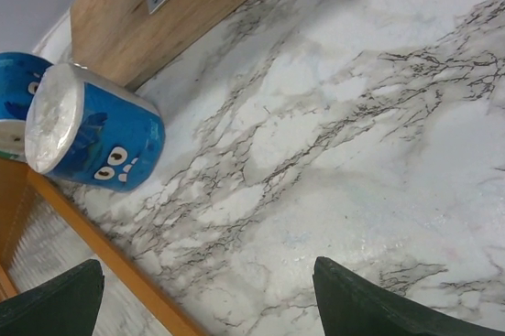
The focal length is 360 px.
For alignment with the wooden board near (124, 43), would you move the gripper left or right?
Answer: left
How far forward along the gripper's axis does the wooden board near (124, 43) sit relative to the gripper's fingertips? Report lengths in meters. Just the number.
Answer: 0.374
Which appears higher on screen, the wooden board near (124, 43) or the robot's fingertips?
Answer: the wooden board near (124, 43)
